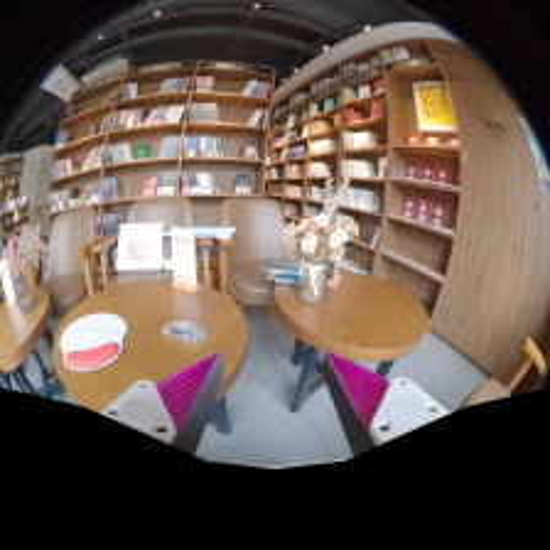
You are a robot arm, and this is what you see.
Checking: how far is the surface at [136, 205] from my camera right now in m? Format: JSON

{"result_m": 1.130}

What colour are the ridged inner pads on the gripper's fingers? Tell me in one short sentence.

The ridged pads are magenta.

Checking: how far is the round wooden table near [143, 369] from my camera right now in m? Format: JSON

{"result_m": 0.359}

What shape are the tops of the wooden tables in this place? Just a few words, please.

Round

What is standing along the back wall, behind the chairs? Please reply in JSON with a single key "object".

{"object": "bookshelf"}

